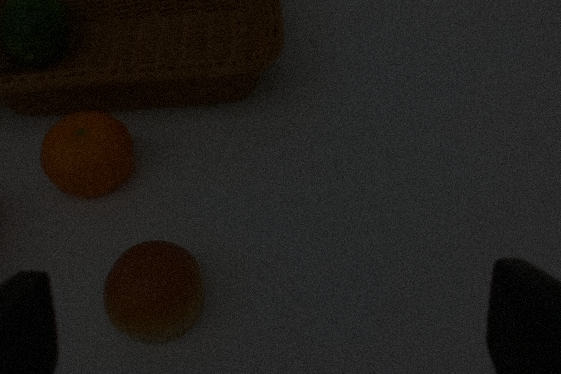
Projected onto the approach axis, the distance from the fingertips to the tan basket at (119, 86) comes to 387 millimetres.
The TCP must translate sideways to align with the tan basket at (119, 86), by 118 millimetres to the left.
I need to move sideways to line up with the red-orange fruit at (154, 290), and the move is 66 millimetres to the left.
